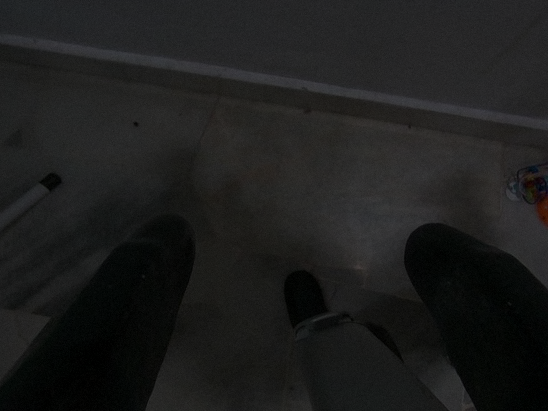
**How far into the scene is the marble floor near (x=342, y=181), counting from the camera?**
approximately 0.677 meters

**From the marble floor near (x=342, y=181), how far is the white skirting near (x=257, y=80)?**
approximately 0.245 meters

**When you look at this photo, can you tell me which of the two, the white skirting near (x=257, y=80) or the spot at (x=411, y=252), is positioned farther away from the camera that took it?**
the white skirting near (x=257, y=80)

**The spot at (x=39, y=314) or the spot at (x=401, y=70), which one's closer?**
the spot at (x=401, y=70)

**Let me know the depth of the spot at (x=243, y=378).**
approximately 0.650 meters

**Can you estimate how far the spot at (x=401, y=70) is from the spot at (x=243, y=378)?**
approximately 0.591 meters

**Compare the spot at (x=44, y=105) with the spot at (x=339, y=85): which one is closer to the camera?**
the spot at (x=339, y=85)

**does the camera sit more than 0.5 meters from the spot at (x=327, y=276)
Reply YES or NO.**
YES

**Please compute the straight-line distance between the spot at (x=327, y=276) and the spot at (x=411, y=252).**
approximately 0.576 meters

